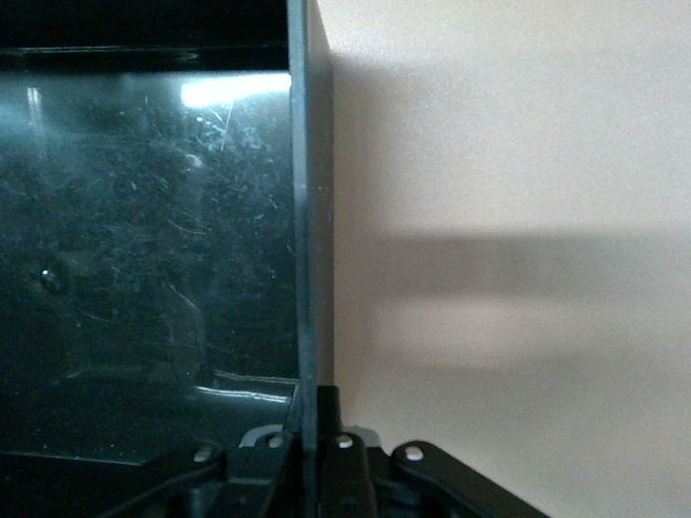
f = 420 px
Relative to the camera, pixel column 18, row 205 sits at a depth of 220mm.
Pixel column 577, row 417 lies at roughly 201mm from the camera.
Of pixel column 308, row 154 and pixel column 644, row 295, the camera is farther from pixel column 644, row 295.
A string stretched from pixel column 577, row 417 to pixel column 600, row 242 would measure 86mm.
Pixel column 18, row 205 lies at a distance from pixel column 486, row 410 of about 266mm.
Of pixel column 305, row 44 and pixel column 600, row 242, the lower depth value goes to pixel column 305, row 44.
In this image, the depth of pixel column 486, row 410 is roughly 208mm.
